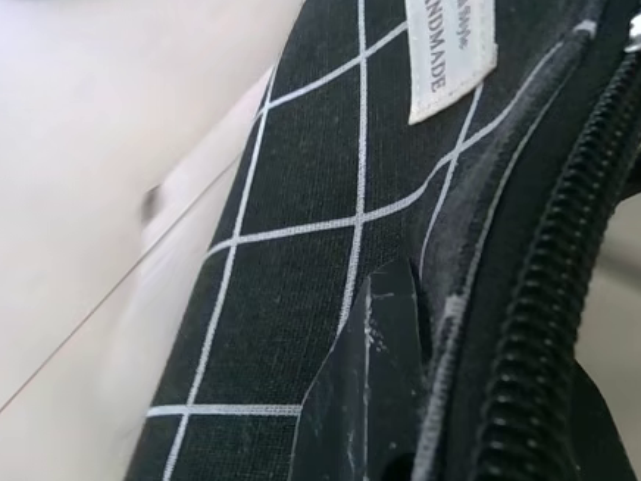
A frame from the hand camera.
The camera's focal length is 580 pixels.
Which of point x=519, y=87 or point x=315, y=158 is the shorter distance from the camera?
Point x=519, y=87.

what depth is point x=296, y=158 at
Roughly 13.4 centimetres.

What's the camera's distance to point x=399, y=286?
Roughly 7.7 centimetres.

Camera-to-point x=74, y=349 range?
Roughly 16.8 centimetres.

